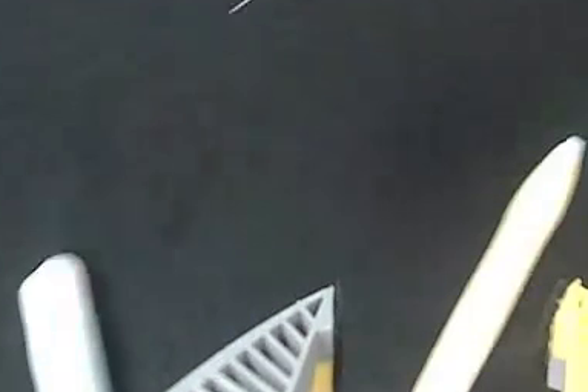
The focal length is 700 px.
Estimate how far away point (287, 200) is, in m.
0.168
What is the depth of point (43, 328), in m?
0.161
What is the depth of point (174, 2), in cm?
16.6
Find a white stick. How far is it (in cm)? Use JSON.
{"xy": [536, 209], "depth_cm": 16.8}
